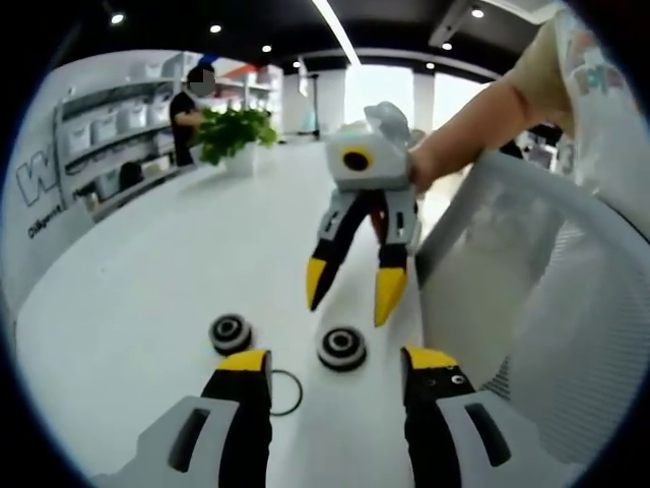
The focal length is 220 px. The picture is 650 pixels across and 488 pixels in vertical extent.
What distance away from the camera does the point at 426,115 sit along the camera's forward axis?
410.9 cm

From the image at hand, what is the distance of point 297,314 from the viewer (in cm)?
21.8

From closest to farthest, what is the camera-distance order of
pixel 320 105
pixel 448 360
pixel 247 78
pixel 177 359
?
pixel 448 360 < pixel 177 359 < pixel 247 78 < pixel 320 105

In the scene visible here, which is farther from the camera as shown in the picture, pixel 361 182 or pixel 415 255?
pixel 415 255

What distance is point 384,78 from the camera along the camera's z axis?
382.2cm

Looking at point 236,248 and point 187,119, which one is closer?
point 236,248

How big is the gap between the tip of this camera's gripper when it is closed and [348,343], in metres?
0.056

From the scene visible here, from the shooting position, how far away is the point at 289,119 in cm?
441.8

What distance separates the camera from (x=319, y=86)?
4186 mm

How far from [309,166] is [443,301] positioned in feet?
2.464

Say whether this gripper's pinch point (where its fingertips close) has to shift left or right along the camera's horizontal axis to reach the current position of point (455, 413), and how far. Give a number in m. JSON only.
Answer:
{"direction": "right", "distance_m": 0.036}

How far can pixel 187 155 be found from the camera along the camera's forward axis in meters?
1.169

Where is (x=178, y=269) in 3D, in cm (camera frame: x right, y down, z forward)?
(-24.3, 2.9, 27.7)

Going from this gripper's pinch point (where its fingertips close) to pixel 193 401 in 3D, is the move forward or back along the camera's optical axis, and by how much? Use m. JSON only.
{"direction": "back", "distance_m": 0.063}

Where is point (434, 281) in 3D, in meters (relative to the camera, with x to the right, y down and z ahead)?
(0.140, 0.041, 0.276)

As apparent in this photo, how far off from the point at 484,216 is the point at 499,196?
0.032m

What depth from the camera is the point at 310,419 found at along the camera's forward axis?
12.7cm

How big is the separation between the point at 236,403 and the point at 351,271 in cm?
22.7

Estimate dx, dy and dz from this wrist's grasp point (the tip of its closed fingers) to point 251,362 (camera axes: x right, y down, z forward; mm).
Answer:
(-43, -5, -26)

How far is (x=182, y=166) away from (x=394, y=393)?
1.714 meters

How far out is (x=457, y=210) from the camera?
9.92 inches

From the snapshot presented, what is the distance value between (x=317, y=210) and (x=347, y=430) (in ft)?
1.273

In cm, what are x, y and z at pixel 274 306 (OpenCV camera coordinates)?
(-6.4, 6.1, 22.7)

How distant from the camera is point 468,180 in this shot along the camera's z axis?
0.234 m

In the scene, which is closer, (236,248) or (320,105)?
(236,248)

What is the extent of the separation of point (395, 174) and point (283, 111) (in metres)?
5.438

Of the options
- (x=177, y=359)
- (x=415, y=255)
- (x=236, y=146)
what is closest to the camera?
(x=177, y=359)
